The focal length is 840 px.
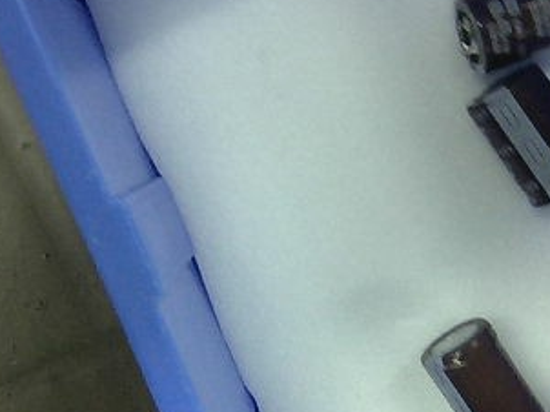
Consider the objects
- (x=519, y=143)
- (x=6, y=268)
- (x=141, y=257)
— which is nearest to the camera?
(x=141, y=257)

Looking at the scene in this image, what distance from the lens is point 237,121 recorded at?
33.7 centimetres

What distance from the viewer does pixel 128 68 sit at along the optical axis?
33.2cm

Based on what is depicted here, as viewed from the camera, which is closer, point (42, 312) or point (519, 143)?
point (519, 143)

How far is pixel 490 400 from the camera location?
1.052 feet

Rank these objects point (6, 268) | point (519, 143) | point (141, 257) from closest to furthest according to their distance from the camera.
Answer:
point (141, 257), point (519, 143), point (6, 268)

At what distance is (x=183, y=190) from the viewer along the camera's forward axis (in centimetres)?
33.6

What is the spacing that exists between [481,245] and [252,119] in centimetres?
10.5

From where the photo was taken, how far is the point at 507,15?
31.4 cm

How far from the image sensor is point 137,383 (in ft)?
1.206

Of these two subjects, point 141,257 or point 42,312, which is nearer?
point 141,257

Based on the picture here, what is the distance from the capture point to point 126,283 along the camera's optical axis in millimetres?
230

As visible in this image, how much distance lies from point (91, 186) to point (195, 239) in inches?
4.47

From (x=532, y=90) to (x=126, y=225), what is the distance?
0.168 meters

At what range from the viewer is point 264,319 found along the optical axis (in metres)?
0.340

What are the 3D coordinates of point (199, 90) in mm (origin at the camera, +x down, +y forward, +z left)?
(-45, 335, 30)

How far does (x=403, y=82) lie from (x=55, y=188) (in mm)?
152

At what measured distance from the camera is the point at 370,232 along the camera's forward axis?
34.0 centimetres

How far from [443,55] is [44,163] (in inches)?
6.70

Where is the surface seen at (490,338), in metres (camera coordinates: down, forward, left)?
(0.051, 0.322, -0.083)

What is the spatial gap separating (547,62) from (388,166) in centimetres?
7.2

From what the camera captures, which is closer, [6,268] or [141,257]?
[141,257]

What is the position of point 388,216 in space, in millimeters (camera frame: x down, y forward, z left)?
(4, 340, -46)
